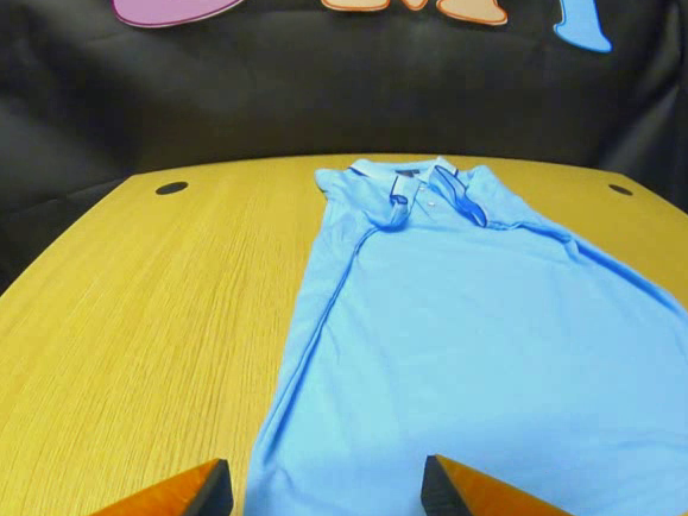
Tell me how far into the scene the blue shirt at (475,356) sits, measured from the camera. No need to be exact. Reply in plain English.
Answer:
Somewhere near 24 cm.
checking depth order, the wooden tabletop at (107,332) or the point at (593,276) nearer the camera? Reply in plain English.
Answer:
It's the wooden tabletop at (107,332).
what is distance of the point at (184,288) to the camera
No need to be exact. Reply in plain English.
Answer:
Maybe 32 cm.
How far back from the lens is the point at (469,458)? No need to be exact. Reply in plain English.
Answer:
The camera is 17 cm from the point at (469,458).
From where this photo was taken, how far away is the point at (42,417)? No need to be exact. Reply in plain English.
Answer:
Somewhere near 18 cm.
What's the depth of the point at (270,170) in this frame? No need to be exact. Reply in plain English.
Answer:
61 cm.
How long would a straight line from the point at (184,288) to the blue shirt at (475,356) be? No need to be exact. Reply in plain English.
Answer:
About 25 cm, straight-line.
Give me the depth of the point at (378,502). No need to be exact. Reply in plain English.
Answer:
It's roughly 15 cm from the lens.
